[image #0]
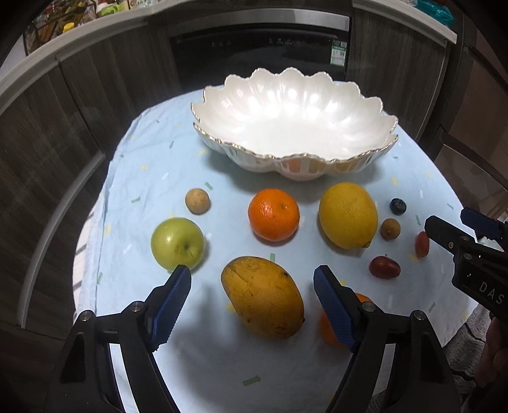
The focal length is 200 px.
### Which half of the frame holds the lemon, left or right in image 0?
Right

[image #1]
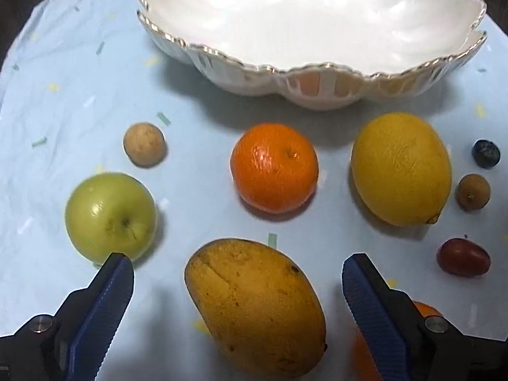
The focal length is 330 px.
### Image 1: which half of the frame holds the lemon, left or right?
Right

